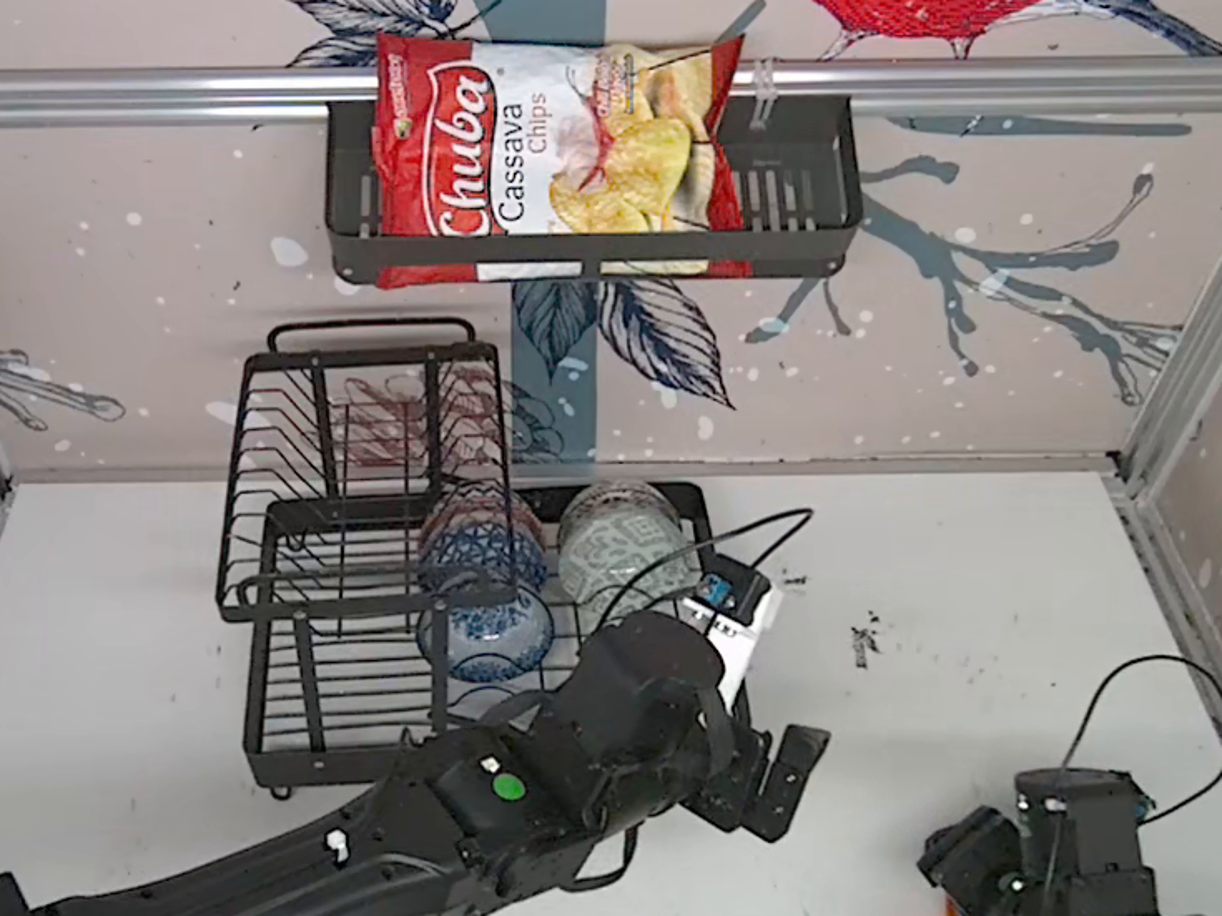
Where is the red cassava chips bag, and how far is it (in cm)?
(476, 137), 90.8 cm
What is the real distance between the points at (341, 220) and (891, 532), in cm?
62.6
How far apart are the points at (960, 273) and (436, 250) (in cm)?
52.8
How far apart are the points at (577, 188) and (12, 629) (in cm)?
65.9
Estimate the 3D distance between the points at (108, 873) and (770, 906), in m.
0.521
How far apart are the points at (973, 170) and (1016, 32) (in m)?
0.121
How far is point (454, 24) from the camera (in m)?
0.965
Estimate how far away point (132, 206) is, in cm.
107.7
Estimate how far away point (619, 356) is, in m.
1.212
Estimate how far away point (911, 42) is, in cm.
97.0
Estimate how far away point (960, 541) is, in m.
1.226
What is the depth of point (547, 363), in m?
1.210
